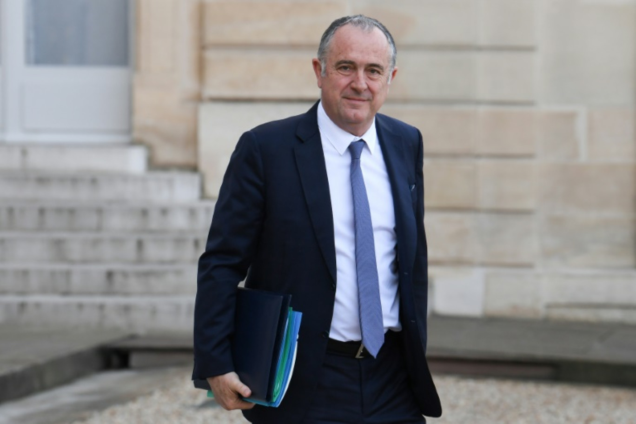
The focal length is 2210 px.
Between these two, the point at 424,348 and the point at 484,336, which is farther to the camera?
the point at 484,336

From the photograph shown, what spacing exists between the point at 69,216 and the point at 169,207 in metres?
0.81

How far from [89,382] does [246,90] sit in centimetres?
535

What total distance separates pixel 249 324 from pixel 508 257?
40.4 ft

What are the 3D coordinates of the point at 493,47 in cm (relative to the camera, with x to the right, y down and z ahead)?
(140, -132, 1770)

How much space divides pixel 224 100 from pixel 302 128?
12.2 m

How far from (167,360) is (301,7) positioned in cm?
452

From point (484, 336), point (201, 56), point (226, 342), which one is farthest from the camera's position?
point (201, 56)

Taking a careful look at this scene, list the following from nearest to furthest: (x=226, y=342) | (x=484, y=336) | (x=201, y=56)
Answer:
(x=226, y=342) < (x=484, y=336) < (x=201, y=56)

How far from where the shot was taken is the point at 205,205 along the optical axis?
17641 millimetres

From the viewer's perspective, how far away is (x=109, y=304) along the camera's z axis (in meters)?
15.5

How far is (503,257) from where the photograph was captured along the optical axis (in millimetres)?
17797

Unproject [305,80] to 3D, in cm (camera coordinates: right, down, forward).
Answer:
(-10, -107, 1794)

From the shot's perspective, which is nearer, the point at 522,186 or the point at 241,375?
the point at 241,375

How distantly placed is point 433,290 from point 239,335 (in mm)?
12029

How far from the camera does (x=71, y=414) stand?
36.8 ft

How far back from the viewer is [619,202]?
17828 millimetres

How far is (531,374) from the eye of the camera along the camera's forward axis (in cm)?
1366

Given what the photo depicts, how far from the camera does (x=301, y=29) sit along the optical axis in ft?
58.8

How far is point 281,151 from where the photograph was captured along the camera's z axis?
580 cm

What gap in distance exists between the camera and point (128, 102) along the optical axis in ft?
63.5

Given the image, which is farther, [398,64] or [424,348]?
[398,64]

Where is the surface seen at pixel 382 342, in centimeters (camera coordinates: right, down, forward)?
(17, 34, 573)
